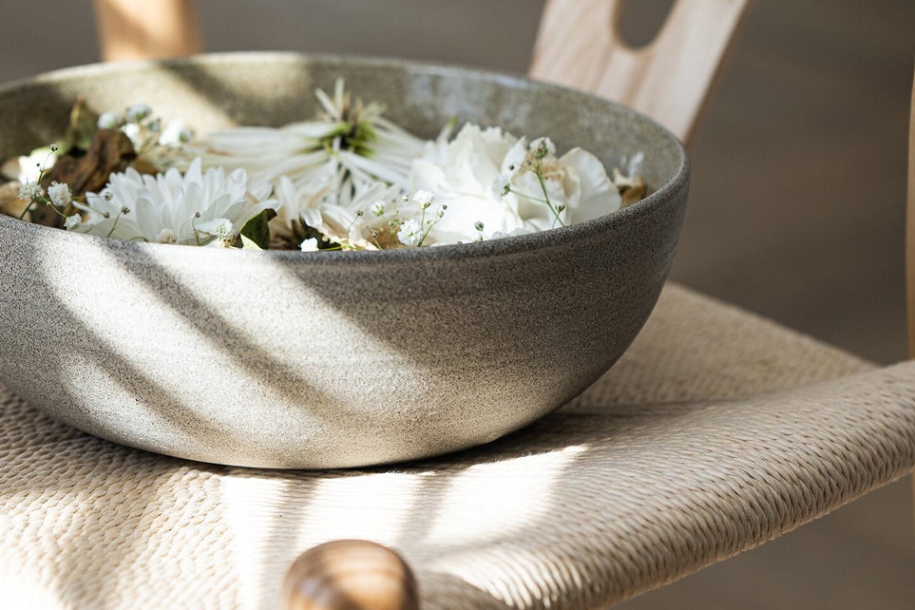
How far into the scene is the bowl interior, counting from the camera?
~1253mm

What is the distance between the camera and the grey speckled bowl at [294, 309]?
~1028mm

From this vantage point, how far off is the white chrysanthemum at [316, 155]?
~1168mm

